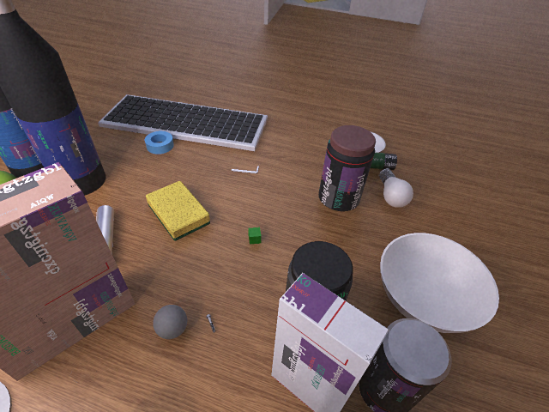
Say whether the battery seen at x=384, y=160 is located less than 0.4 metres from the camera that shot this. No.
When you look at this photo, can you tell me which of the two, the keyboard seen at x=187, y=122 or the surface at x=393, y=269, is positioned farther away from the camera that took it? keyboard seen at x=187, y=122
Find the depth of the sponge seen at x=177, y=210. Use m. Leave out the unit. 0.592
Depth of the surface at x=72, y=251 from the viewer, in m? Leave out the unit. 0.373
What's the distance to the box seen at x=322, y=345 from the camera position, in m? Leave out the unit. 0.304
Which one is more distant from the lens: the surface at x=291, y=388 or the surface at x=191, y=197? surface at x=191, y=197
